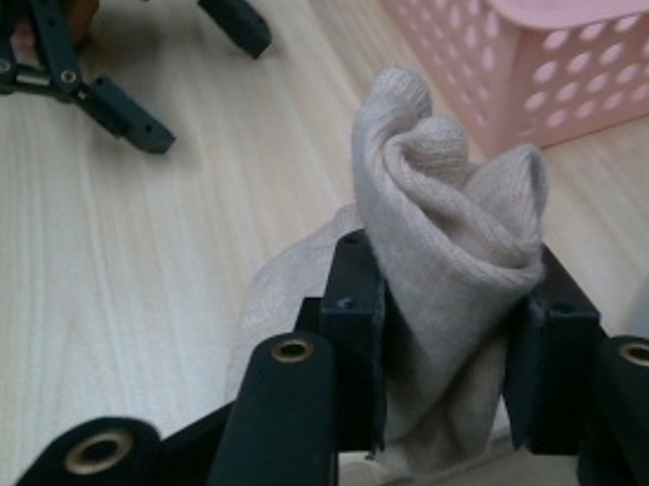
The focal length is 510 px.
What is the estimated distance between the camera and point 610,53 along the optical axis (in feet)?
0.622

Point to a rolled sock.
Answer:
(454,232)

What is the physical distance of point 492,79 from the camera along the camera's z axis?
0.199 metres

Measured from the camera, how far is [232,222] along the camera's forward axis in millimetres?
236

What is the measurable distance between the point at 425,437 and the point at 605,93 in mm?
186

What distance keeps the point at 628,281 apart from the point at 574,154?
0.069m

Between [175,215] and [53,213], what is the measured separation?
0.059m

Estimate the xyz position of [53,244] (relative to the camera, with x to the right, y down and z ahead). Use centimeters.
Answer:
(-11.9, 0.0, 24.4)

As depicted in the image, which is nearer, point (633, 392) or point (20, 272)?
point (633, 392)

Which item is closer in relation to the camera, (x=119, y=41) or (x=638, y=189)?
(x=638, y=189)

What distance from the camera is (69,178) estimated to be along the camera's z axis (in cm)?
26.5

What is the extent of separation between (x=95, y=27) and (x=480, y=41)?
0.821 ft

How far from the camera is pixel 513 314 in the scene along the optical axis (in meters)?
0.081

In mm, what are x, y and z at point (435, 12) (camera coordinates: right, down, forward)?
(51, -106, 230)

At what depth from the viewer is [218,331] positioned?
0.683ft

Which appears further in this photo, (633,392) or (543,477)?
(543,477)

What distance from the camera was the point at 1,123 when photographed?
0.961 ft

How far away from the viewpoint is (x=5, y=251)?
245mm
